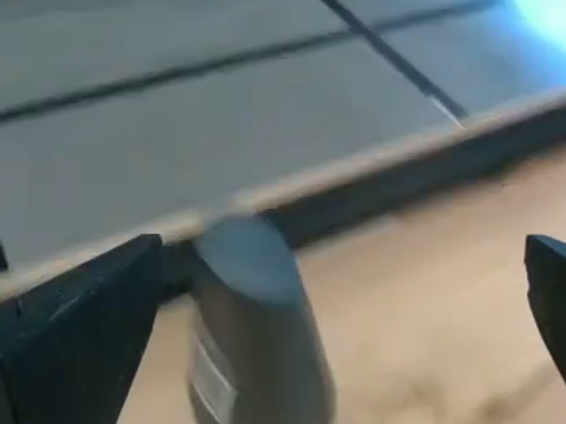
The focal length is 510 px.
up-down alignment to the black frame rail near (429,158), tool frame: Down: 3 cm
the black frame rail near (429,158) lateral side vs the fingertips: Right
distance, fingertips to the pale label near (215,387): 4 cm
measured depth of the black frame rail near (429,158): 28 cm
